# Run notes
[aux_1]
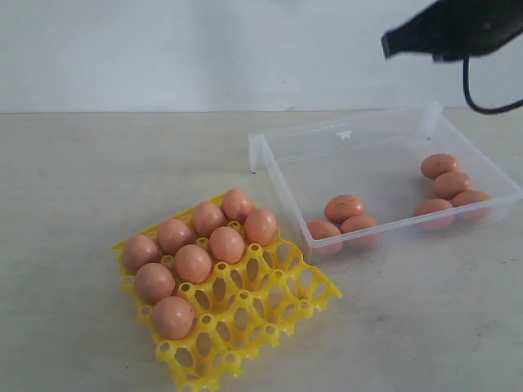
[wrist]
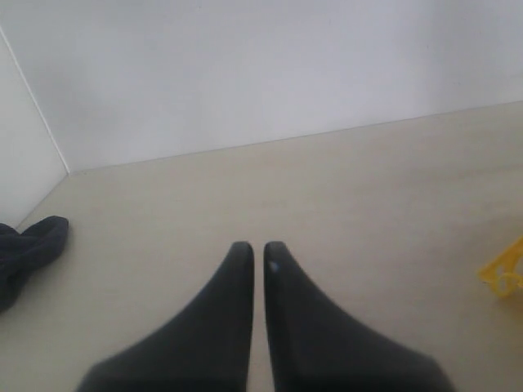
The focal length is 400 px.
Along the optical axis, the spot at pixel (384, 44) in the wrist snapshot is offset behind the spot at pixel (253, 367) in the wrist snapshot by 30.4 cm.
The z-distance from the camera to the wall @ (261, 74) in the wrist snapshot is 65.6 cm.
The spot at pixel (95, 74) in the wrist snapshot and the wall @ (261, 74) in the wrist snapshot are 27.8 cm apart.
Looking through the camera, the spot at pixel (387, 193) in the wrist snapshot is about 50.1 cm away.
